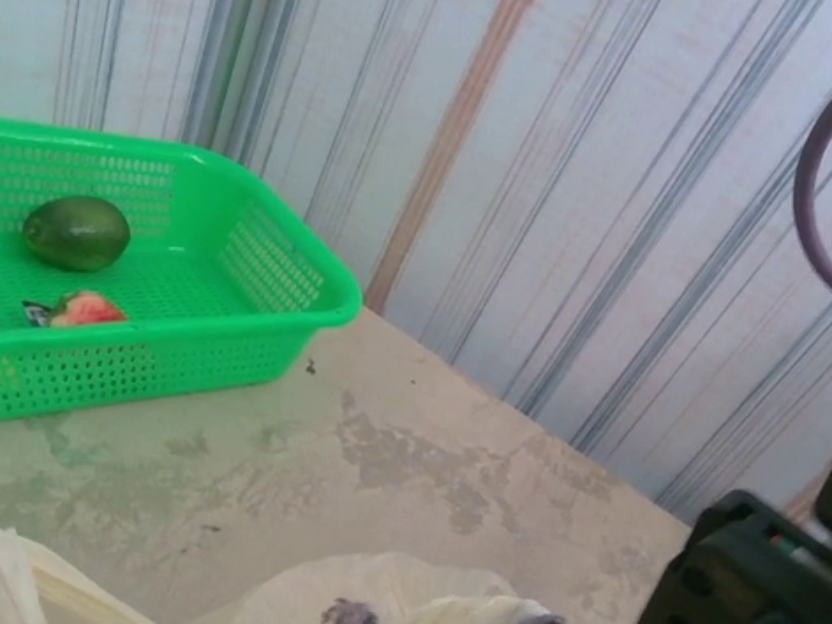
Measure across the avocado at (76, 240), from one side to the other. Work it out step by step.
True size ≈ 5.9 cm
Edge pixels: (76, 196), (76, 270)
Size in pixels = 270 − 196 = 74 px
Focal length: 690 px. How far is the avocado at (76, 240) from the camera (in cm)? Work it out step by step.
Depth = focal length × true size ÷ size in pixels = 690 × 5.9 ÷ 74 = 55.0 cm
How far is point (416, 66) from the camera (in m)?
0.702
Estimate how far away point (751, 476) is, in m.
0.733
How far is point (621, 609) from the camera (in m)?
0.568
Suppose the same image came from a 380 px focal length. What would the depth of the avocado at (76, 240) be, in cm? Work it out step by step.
Depth = focal length × true size ÷ size in pixels = 380 × 5.9 ÷ 74 = 30.3 cm
